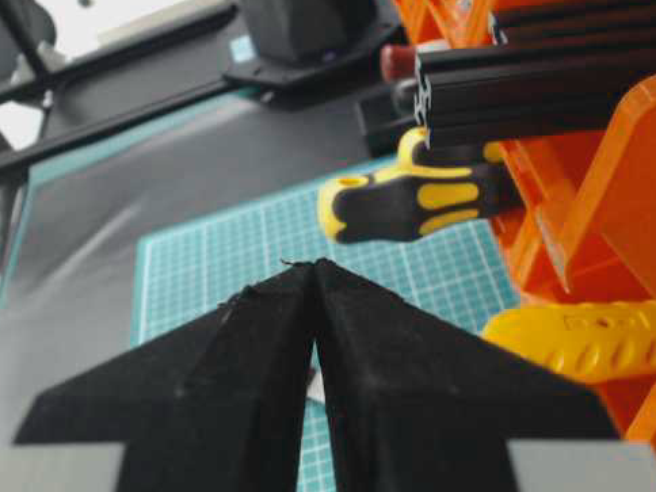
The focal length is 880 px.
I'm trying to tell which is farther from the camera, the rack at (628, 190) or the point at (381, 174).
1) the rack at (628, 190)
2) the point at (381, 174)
2)
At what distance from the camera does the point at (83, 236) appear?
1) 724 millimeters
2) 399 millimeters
1)
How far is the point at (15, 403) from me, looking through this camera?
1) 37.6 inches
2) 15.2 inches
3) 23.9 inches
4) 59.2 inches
3)
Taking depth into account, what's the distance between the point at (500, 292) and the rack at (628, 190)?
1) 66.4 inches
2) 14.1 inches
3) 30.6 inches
2)
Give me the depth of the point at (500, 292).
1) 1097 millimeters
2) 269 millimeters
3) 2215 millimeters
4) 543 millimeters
4)
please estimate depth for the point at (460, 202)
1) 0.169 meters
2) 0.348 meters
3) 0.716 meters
2)
